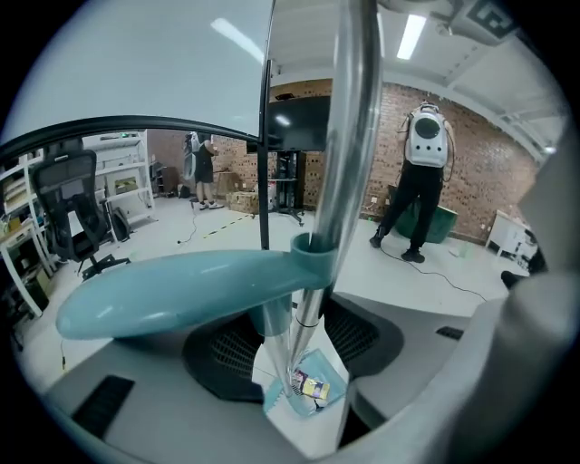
the point at (372, 185) observed depth	6.4 feet
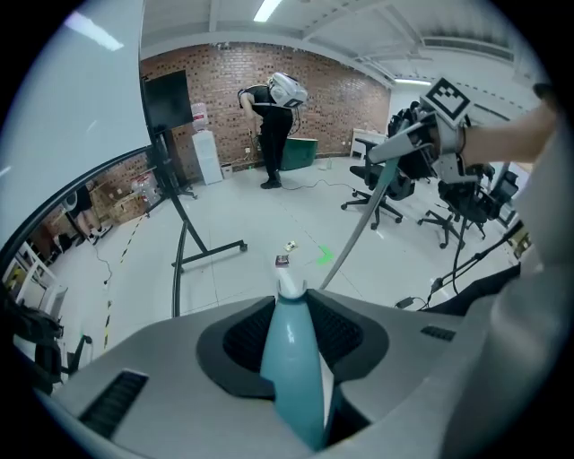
the point at (343, 147) observed depth	10.5 feet
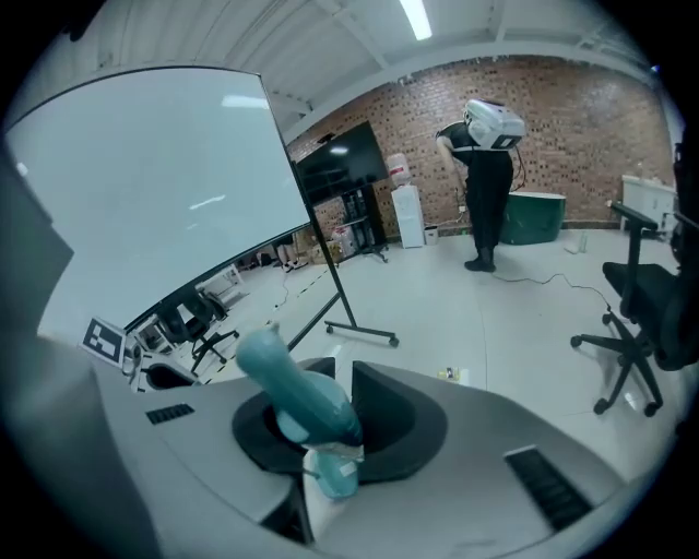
the point at (362, 257) observed depth	8.4 feet
